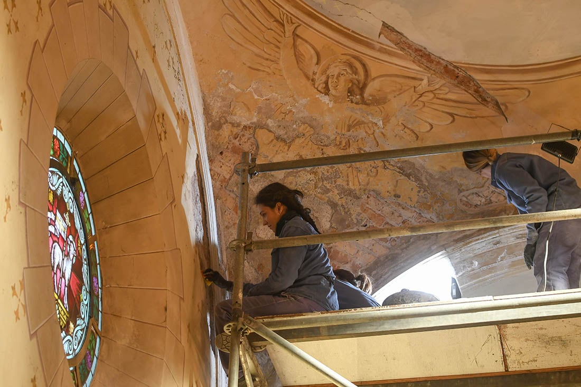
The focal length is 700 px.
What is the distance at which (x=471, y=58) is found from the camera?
7.22 meters

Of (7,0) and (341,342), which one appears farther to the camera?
(341,342)

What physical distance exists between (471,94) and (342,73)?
4.54 ft

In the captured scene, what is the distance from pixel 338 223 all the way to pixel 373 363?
110 inches

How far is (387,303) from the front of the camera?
5.54 meters

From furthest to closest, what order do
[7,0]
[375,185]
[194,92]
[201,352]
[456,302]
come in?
[375,185]
[194,92]
[201,352]
[456,302]
[7,0]

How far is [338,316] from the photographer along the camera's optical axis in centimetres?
416

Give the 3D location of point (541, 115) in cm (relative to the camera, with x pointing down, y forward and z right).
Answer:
(-81, 717, 259)

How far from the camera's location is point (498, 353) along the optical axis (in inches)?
171

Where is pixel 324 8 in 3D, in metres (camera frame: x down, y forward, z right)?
(-1.78, 6.70, 0.32)

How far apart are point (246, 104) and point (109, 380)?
321cm

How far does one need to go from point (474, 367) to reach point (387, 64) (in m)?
3.52

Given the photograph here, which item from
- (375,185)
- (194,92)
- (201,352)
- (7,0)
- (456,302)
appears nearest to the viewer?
(7,0)

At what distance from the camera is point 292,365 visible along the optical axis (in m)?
4.55

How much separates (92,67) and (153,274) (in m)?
1.35

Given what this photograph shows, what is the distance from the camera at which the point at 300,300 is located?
4746 mm

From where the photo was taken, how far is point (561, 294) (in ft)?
13.2

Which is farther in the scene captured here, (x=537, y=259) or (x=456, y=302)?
(x=537, y=259)

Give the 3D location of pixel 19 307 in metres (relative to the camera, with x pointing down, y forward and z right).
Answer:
(0.42, 2.55, -0.99)

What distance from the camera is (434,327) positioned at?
4156mm

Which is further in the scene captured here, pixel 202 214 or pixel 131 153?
pixel 202 214

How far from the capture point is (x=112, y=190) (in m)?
4.39

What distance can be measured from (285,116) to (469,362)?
3.25 meters
